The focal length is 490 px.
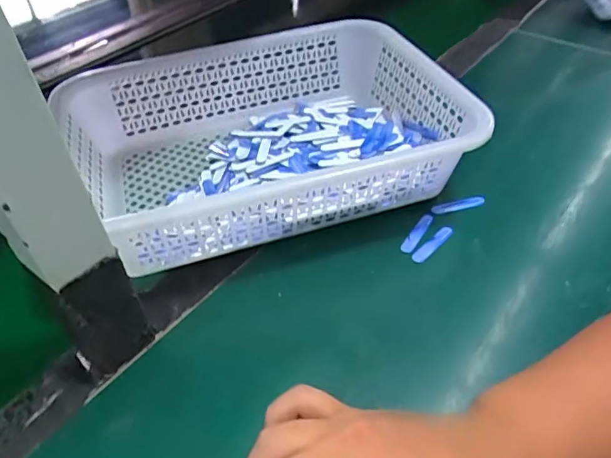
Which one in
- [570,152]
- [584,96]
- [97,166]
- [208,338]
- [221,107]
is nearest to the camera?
[208,338]

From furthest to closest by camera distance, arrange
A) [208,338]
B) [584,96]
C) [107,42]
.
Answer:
[584,96] → [107,42] → [208,338]

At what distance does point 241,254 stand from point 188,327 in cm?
7.4

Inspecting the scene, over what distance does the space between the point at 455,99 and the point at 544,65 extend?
466mm

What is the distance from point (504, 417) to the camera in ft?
0.844

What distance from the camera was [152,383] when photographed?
1.125 feet

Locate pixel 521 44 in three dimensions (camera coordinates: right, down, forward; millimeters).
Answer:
(333, -285, 754)

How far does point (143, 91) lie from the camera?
52.6cm

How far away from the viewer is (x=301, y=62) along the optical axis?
1.842 feet

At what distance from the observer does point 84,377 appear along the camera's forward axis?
337 mm

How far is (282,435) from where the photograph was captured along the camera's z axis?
0.246 m

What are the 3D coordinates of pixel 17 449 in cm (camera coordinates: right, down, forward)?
(-18.0, 13.8, 30.6)

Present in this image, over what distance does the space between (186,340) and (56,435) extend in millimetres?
104

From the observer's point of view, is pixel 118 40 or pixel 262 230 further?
pixel 118 40

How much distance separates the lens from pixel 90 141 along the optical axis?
500 mm

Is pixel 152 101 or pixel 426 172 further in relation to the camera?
pixel 152 101

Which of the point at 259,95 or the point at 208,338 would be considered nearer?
the point at 208,338

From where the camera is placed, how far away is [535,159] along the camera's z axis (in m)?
0.990

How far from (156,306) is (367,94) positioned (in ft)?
1.185

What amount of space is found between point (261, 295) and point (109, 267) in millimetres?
146

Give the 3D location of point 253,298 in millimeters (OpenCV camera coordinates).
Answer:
(-43, 58, 408)

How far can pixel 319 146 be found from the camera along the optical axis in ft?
1.619

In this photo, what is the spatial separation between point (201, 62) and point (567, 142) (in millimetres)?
779
